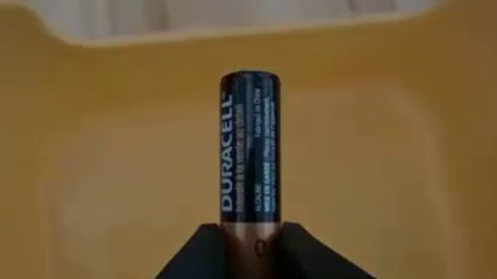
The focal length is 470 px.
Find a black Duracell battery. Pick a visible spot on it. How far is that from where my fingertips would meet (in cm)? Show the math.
Where the fingertips would meet: at (245, 246), depth ≈ 10.9 cm
Black Duracell battery: at (251, 212), depth ≈ 9.7 cm
Forward = object depth - fingertip depth = 9.7 - 10.9 = -1.2 cm
Right of the fingertips ≈ 0.0 cm
Down from the fingertips ≈ -0.9 cm
Straight-line distance = √(forward² + right² + down²) = √((-1.2)² + 0.0² + (-0.9)²) = 1.5 cm
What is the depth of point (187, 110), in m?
0.199
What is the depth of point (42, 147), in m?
0.193
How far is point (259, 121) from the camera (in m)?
0.099
